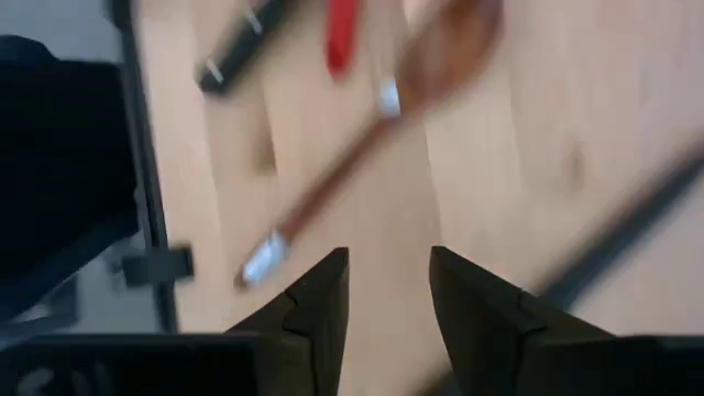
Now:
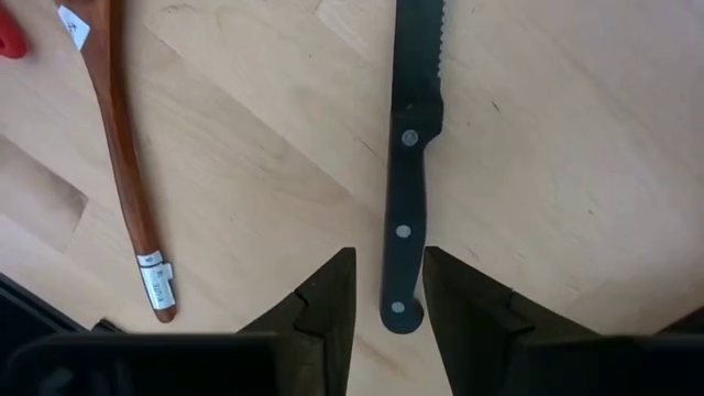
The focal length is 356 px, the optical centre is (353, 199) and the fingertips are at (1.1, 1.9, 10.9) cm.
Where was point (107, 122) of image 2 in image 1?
[341, 154]
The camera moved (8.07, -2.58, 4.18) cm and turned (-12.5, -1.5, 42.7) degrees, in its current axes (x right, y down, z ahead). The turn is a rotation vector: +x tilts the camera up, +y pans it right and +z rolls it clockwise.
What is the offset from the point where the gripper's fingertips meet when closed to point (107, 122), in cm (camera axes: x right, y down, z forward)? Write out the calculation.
Match in image 1: (341, 154)
Lens distortion: small
With the camera's turn undone = (341, 154) rotated by (12.5, 1.5, -42.7) degrees = (292, 97)
Parallax in x = 292 - 107 = 185 px
Pixels from centre = 292 - 353 = -61 px
Depth = (focal length · move right - pixels from centre · move ahead) / parallax = (356 · 8.07 - (-61) · 4.18) / 185 = (2872.92 - (-254.98)) / 185 = 3127.9 / 185 = 16.9 cm
Right of the camera ≈ -11.9 cm
Down from the camera ≈ -3.7 cm
From the fingertips = (right, down, depth) - fingertips = (-11.9, -3.7, 16.9) - (1.1, 1.9, 10.9) = (-13.0, -5.6, 6.0) cm
Between the fingers? no
